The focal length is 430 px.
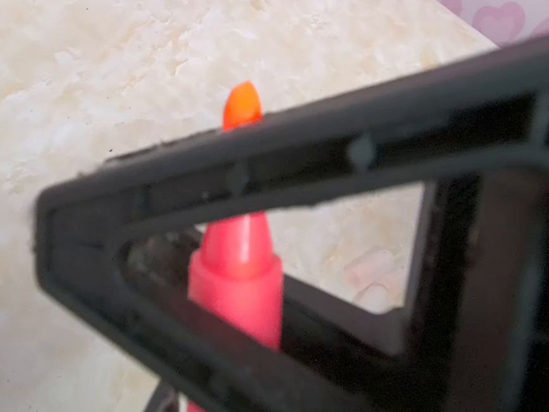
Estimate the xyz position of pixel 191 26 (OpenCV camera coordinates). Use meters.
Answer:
(-0.088, -0.174, 0.418)

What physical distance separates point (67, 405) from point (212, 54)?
0.991ft

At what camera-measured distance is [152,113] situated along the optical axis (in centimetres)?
35.3

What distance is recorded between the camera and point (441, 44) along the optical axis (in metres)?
0.52

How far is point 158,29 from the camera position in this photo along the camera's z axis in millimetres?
404

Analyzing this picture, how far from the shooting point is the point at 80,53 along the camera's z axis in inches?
14.25

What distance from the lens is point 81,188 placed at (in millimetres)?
58

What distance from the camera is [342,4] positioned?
0.51 metres

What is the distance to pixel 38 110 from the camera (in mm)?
321

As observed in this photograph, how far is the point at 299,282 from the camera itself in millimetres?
92

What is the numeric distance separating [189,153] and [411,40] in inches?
20.44

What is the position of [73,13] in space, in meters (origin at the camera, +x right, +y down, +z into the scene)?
(-0.198, -0.177, 0.383)

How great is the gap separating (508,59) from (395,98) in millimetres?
10

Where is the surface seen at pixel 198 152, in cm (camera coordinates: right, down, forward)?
(-1.0, -0.6, 5.2)

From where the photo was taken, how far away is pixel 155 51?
389 mm
